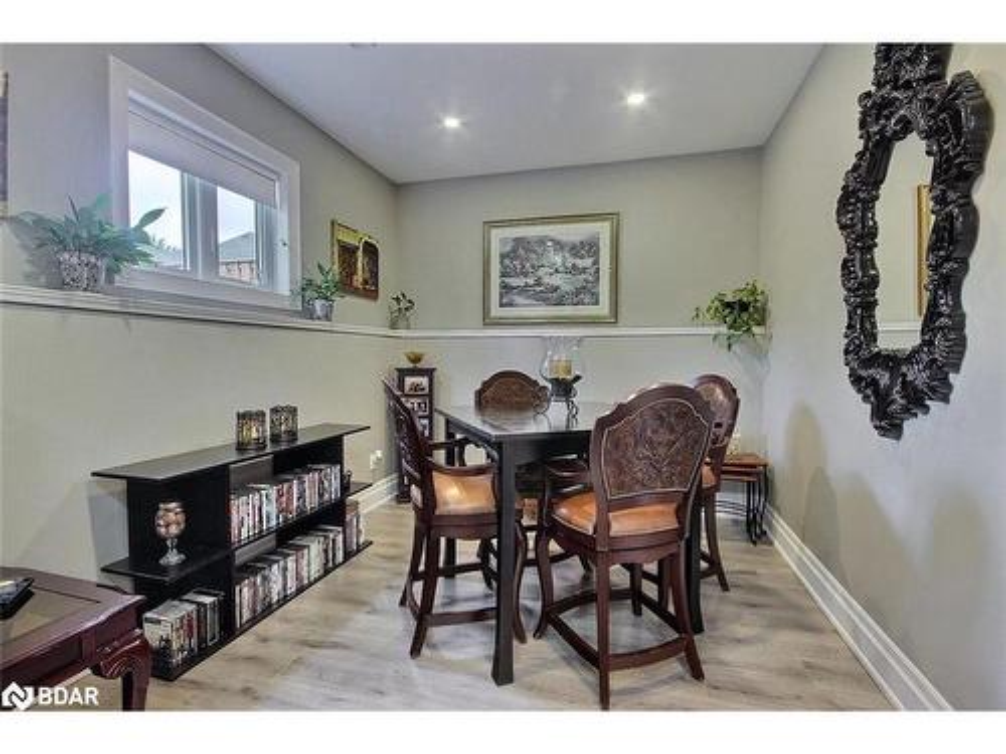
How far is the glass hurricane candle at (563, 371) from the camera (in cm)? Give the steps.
Opposite edges: (568, 337), (568, 414)
Physical size ≈ 37.2 cm
Size in the image = 414 − 337 = 77 px
Focal length ≈ 500 px
Depth = focal length × physical size ÷ size in the image = 500 × 37.2 ÷ 77 = 241.6 cm
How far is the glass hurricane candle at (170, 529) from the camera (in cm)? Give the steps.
Opposite edges: (169, 501), (172, 566)
Physical size ≈ 24.6 cm
Size in the image = √((172 − 169)² + (566 − 501)²) = 65 px
Depth = focal length × physical size ÷ size in the image = 500 × 24.6 ÷ 65 = 189.2 cm
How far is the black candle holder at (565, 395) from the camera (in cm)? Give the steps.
Opposite edges: (575, 373), (575, 417)
Physical size ≈ 20.8 cm
Size in the image = 417 − 373 = 44 px
Depth = focal length × physical size ÷ size in the image = 500 × 20.8 ÷ 44 = 236.4 cm
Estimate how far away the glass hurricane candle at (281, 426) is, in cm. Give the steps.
Opposite edges: (283, 404), (283, 442)
Physical size ≈ 20.2 cm
Size in the image = 442 − 404 = 38 px
Depth = focal length × physical size ÷ size in the image = 500 × 20.2 ÷ 38 = 265.8 cm
